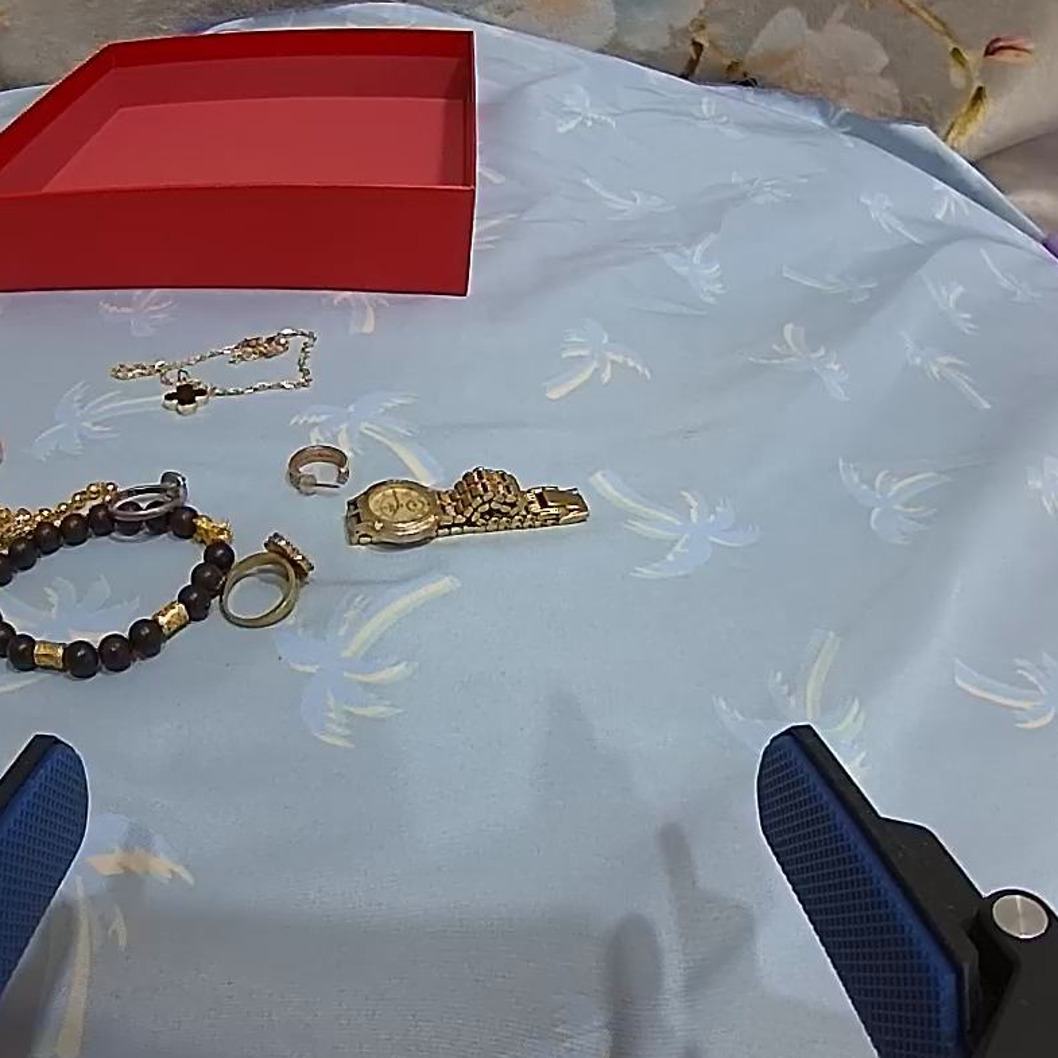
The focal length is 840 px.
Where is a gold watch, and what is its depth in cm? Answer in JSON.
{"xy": [392, 515], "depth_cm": 21.9}
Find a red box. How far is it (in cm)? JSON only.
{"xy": [213, 157], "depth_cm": 42.9}
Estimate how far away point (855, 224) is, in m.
0.411
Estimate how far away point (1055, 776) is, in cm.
15.8
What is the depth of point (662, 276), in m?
0.352
